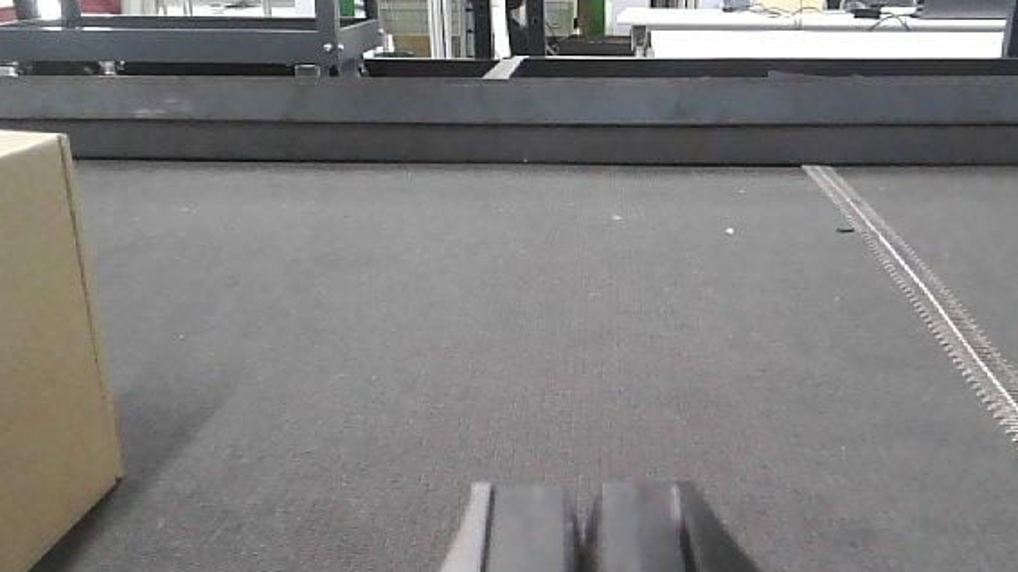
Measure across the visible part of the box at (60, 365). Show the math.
Actual size ≈ 15.5 cm
Edges: (60, 137), (60, 536)
Apparent size = 536 - 137 = 399 px
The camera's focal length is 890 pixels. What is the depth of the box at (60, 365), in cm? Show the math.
Depth = focal length * actual size / apparent size = 890 * 15.5 / 399 = 34.6 cm
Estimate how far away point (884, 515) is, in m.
0.37
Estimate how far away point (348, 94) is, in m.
0.90
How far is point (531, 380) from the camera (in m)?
0.48
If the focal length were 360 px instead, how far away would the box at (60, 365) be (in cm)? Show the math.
Depth = focal length * actual size / apparent size = 360 * 15.5 / 399 = 14.0 cm
